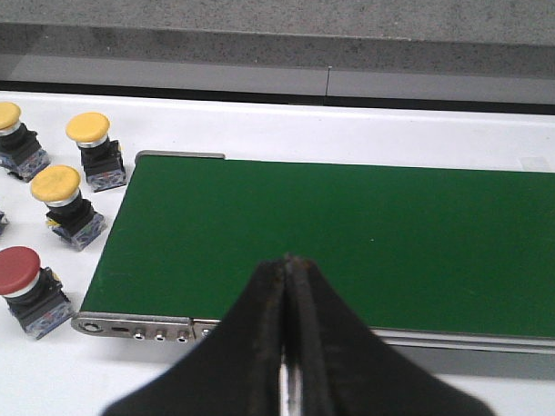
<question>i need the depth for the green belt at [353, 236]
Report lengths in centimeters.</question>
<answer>34.1</answer>
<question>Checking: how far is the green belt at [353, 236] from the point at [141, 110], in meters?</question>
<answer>0.326</answer>
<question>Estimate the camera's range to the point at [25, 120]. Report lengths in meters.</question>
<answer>0.523</answer>
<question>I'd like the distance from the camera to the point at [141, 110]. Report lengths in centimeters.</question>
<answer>53.6</answer>
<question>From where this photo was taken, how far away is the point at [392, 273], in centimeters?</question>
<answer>32.1</answer>
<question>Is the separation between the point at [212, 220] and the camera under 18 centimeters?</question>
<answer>No.</answer>
